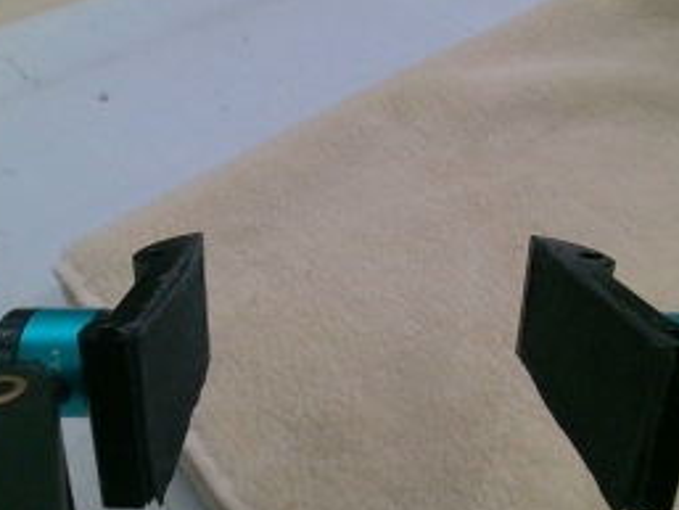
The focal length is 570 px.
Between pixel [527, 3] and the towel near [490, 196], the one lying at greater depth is pixel [527, 3].
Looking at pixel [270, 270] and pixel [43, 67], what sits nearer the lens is pixel [270, 270].
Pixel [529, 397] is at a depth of 18.4 centimeters.
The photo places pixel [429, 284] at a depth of 20.9 centimeters.
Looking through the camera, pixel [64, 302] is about 19.1 centimeters away.
